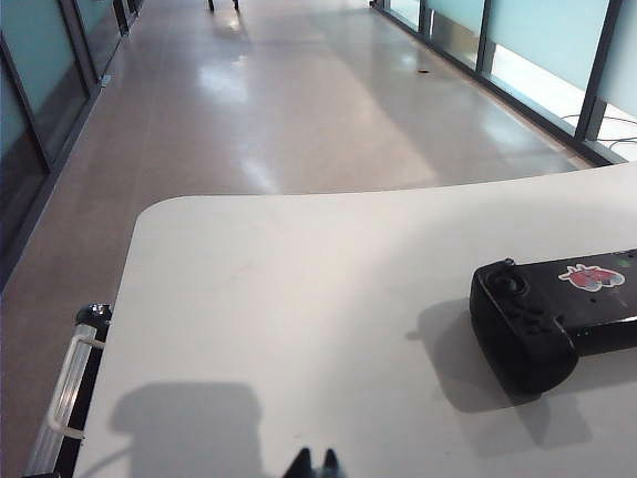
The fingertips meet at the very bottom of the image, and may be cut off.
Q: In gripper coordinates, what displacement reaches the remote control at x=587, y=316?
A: 17.0 centimeters right, 13.2 centimeters down, 24.2 centimeters forward
